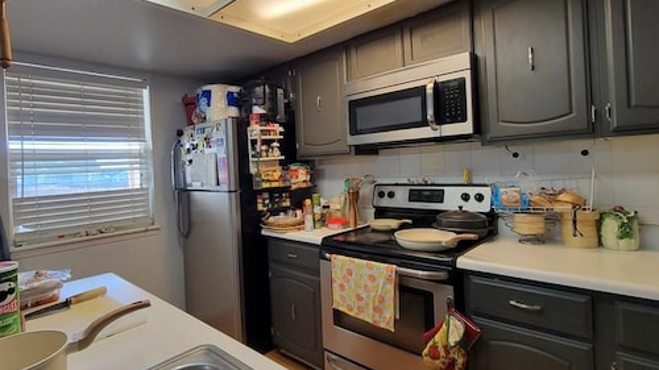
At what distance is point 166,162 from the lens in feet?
9.49

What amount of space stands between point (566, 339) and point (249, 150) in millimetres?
1894

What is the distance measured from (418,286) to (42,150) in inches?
99.8

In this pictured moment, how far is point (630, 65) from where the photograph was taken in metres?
1.43

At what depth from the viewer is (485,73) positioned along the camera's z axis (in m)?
1.75

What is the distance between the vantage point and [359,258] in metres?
1.83

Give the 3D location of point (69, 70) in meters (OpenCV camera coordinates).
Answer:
(-1.84, -0.81, 2.38)

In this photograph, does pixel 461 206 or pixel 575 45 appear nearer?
pixel 575 45

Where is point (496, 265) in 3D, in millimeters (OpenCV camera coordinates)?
(648, 312, 1467)

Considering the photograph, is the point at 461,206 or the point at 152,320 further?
the point at 461,206

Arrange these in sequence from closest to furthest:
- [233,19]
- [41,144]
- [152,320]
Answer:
[152,320] < [233,19] < [41,144]

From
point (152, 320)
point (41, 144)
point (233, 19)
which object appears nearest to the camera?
point (152, 320)

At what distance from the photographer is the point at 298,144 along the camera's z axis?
8.56ft

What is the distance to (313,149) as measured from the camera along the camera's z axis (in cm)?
251

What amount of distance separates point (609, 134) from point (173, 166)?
2.77 meters

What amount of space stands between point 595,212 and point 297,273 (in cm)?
156

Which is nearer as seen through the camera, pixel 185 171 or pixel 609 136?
pixel 609 136

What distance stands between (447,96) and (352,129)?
614 mm

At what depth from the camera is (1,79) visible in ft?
6.97

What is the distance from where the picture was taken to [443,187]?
2.15m

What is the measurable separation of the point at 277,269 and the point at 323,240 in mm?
559

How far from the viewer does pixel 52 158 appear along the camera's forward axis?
2.35 meters

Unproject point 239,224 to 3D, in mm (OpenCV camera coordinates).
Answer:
(-615, 264, 2394)
